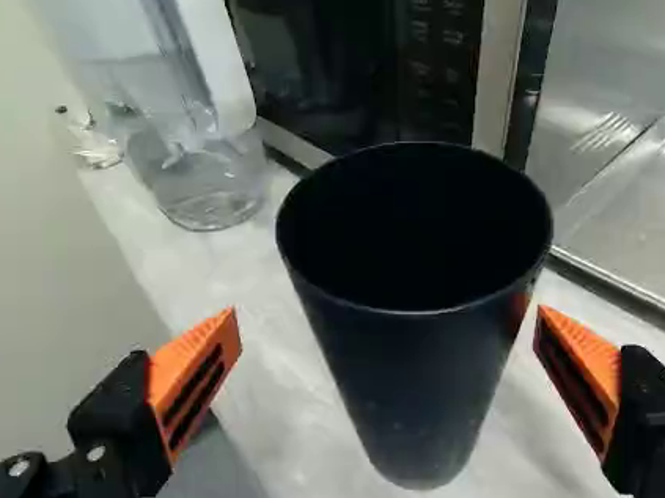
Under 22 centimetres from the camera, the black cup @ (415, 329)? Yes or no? yes
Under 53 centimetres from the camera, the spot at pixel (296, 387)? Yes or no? yes
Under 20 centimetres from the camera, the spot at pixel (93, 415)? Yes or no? yes
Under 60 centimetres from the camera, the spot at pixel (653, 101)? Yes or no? yes
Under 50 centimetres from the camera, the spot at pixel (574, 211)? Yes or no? yes
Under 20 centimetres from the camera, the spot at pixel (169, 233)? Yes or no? no
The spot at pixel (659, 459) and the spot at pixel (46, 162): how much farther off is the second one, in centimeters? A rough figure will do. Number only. 52
